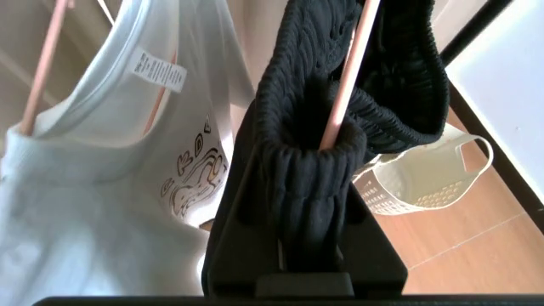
Q1. What's the z-distance of pixel (499, 272) from the camera? In cm, please. Return JSON.
A1. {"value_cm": 124}

Q2. Estimate depth: pixel (377, 204). In cm, please. Return JSON.
A2. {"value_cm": 113}

Q3. Pixel (24, 31) is how far from the camera? In cm, please. Return JSON.
A3. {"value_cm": 49}

Q4. Estimate how far from the lens pixel (395, 201) is. In cm, please. Return JSON.
A4. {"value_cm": 103}

Q5. Pixel (395, 201) to pixel (377, 204), how far? In cm, please. Return JSON.
A5. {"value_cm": 11}

